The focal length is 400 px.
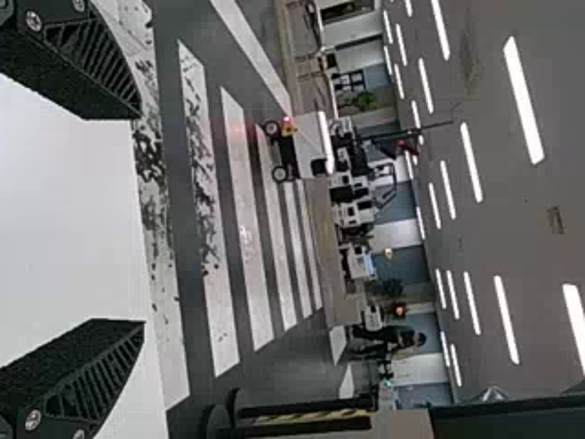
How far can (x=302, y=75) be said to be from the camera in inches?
279.19

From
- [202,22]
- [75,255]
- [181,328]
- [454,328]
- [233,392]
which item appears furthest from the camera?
[454,328]

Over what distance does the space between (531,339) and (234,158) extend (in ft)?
14.12

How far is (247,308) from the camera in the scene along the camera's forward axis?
10.285 ft

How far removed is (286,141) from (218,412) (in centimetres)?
321.6

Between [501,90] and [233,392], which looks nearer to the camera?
[233,392]

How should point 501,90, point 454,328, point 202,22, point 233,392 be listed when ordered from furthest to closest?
point 454,328
point 501,90
point 202,22
point 233,392

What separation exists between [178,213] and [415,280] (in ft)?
44.79

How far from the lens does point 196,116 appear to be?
2828mm

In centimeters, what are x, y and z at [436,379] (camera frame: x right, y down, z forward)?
(500.9, 559.6, 1389.5)

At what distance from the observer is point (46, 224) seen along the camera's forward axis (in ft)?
1.48

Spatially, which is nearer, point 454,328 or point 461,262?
point 461,262

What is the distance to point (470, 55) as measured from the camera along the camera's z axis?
5.37 m

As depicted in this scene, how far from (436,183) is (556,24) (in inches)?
270.42

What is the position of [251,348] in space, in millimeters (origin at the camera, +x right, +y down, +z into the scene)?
(-320, 1000, 3077)

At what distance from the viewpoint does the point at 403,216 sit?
49.506 ft

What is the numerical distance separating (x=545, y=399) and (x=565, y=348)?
130.75 inches

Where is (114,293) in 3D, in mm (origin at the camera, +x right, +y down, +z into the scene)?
(-244, 101, 539)

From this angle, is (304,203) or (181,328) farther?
(304,203)

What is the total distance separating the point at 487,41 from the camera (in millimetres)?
4651

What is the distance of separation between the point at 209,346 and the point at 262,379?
0.95 meters

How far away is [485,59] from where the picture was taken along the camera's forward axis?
15.942ft

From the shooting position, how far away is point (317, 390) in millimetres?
4968
